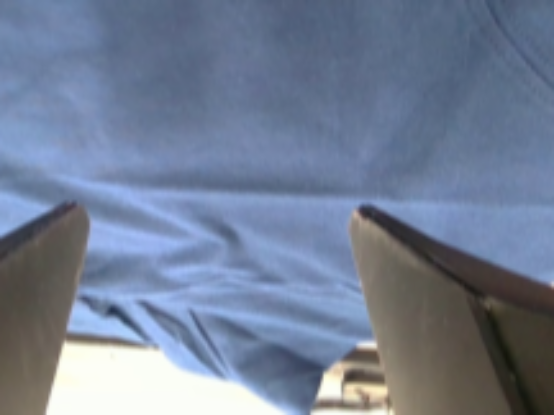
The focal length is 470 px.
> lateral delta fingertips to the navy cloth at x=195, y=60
5 millimetres to the left.
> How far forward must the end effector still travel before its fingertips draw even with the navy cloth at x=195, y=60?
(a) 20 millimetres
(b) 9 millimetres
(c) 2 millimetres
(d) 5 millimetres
(a) 20 millimetres
